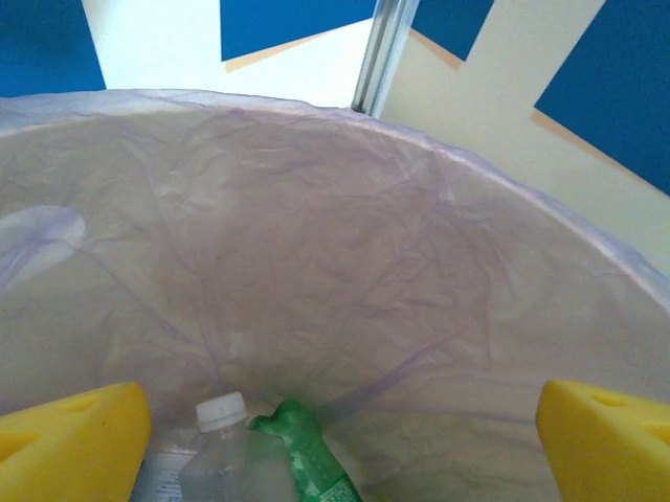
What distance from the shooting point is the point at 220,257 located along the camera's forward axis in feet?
0.551

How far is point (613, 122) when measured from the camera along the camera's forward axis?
466mm

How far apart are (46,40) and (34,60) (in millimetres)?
18

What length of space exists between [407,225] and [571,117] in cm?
43.7

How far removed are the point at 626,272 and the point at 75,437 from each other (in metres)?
0.168

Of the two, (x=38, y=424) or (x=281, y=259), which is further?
(x=281, y=259)

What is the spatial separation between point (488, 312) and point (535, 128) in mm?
434

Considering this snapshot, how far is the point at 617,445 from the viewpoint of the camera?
6.9 cm

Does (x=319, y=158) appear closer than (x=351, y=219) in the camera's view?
Yes

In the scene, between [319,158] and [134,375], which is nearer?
[319,158]

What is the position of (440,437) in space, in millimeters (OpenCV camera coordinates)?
(58, 103, 225)

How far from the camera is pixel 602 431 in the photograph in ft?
0.237

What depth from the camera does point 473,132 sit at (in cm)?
59.2

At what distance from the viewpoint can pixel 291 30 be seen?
0.483 m

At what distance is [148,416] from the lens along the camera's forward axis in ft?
0.312

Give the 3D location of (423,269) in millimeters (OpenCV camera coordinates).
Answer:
(40, 9, 189)

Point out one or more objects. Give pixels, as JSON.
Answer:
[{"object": "clear white-capped bottle", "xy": [217, 453]}, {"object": "green bottle", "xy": [311, 462]}]

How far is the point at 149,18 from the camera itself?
1.161 ft
